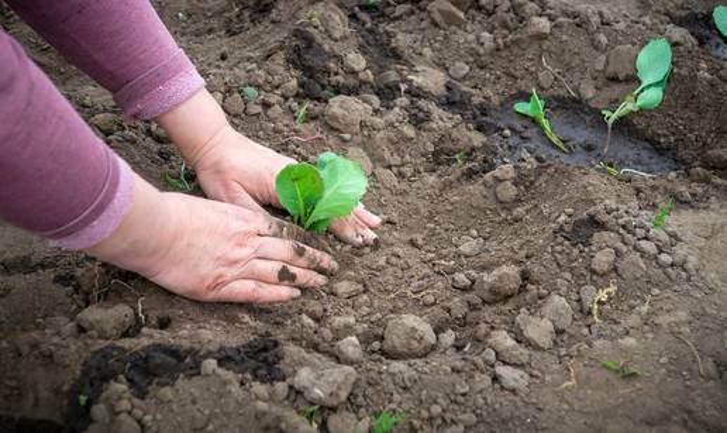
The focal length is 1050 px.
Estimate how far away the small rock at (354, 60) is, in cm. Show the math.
Edge pixels: (342, 61), (366, 61)
Physical size ≈ 2.6 cm
Size in the image = 366 - 342 = 24 px
Depth = focal length × physical size / size in the image = 1050 × 2.6 / 24 = 113.8 cm
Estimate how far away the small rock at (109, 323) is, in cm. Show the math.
Edge pixels: (75, 320), (135, 318)
Physical size ≈ 4.7 cm
Size in the image = √((135 - 75)² + (320 - 318)²) = 60 px
Depth = focal length × physical size / size in the image = 1050 × 4.7 / 60 = 82.2 cm
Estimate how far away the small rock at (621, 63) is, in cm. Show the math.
Edge pixels: (622, 44), (622, 81)
Physical size ≈ 4.3 cm
Size in the image = 81 - 44 = 37 px
Depth = focal length × physical size / size in the image = 1050 × 4.3 / 37 = 122.0 cm
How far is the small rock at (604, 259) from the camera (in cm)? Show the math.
Edge pixels: (603, 248), (603, 274)
Physical size ≈ 2.2 cm
Size in the image = 274 - 248 = 26 px
Depth = focal length × physical size / size in the image = 1050 × 2.2 / 26 = 88.8 cm
